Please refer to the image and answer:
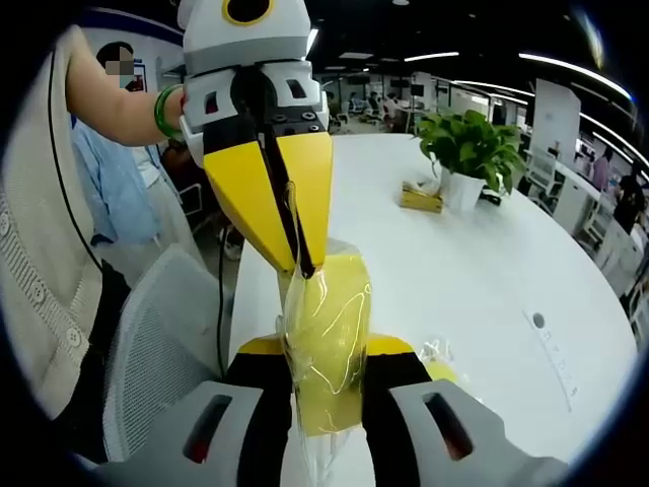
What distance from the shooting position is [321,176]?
0.068 meters

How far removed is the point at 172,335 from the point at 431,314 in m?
0.423

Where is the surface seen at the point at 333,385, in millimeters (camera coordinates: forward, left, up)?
(67, -3, -54)

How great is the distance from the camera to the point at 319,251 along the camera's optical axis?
2.47 inches

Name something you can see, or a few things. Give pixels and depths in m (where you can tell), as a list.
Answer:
- potted plant (469, 152): 0.412 m
- long white table (477, 273): 0.390 m
- small yellow box (420, 196): 0.573 m
- yellow silicone block (327, 325)
- grey mesh chair (152, 355)

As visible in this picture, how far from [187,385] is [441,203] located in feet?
2.334

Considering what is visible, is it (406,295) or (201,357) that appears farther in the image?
(406,295)

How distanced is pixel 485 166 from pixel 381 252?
0.377m

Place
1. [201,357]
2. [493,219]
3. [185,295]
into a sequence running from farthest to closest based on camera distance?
[493,219] → [185,295] → [201,357]

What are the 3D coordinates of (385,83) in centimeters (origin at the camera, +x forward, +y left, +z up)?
(432.1, -154.4, 405.2)

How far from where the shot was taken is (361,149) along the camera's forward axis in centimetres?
118.2

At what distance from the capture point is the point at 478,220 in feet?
1.790

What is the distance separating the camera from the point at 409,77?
13.088 feet

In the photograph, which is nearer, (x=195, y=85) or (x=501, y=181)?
(x=195, y=85)

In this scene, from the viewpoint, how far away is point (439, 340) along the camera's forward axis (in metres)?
0.291

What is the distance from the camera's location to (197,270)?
13.26 inches

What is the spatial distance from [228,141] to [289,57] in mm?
87

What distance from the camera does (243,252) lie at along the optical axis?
498mm
